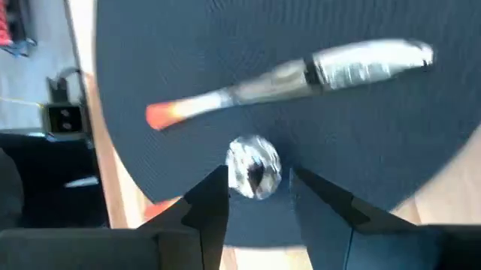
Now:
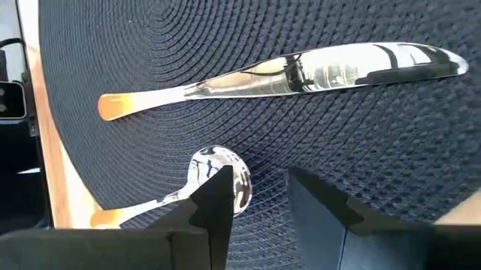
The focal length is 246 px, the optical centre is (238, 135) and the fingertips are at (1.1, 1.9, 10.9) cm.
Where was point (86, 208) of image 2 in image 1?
[137, 206]
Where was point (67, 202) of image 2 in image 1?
[122, 203]
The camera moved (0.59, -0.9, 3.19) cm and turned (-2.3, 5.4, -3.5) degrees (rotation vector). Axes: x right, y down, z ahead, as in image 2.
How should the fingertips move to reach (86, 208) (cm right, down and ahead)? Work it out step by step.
Match in image 1: (137, 206)
Lens distortion: small, but the point shifts too little to triangulate reliably
Estimated depth ≈ 24.6 cm
Right of the camera ≈ -15.5 cm
Down from the camera ≈ 7.4 cm
Offset = (right, down, depth) - fingertips = (-15.5, 7.4, 24.6) - (1.1, 1.9, 10.9) = (-16.6, 5.5, 13.7) cm
Between the fingers? no
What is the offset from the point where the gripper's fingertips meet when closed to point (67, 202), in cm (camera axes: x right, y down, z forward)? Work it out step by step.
Match in image 1: (122, 203)
Lens distortion: small
With the camera's turn undone = (122, 203) rotated by (2.3, -5.4, 3.5) degrees = (90, 188)
Parallax in x = 90 - 67 = 23 px
Pixels from centre = 90 - 238 = -148 px
Depth = (focal length * move right - pixels from centre * move ahead) / parallax = (246 * 0.59 - (-148) * 3.19) / 23 = (145.14 - (-472.12)) / 23 = 617.26 / 23 = 26.8 cm
Right of the camera ≈ -18.9 cm
Down from the camera ≈ 7.5 cm
Offset = (right, down, depth) - fingertips = (-18.9, 7.5, 26.8) - (1.1, 1.9, 10.9) = (-20.0, 5.6, 15.9) cm
Between the fingers? no
